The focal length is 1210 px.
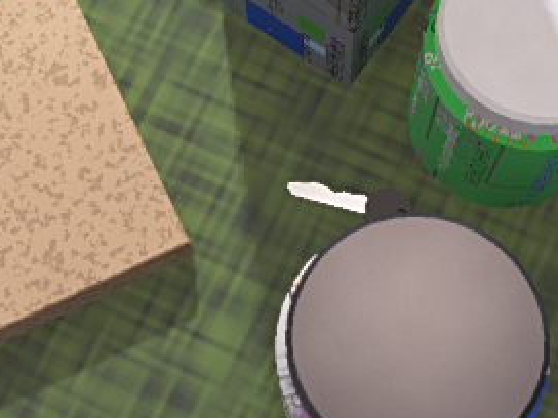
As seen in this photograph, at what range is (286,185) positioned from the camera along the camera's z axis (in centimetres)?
51.1

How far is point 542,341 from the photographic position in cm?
33.8

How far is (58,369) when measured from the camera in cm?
49.2

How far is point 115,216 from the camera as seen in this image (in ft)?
1.60

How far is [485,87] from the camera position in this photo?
415 mm

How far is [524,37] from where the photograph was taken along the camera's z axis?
420 mm

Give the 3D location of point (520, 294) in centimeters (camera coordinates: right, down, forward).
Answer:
(6.7, 2.4, 34.2)

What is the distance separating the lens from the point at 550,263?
1.639 feet

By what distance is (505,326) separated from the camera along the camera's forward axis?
34.0cm

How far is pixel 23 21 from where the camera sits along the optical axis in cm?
51.2
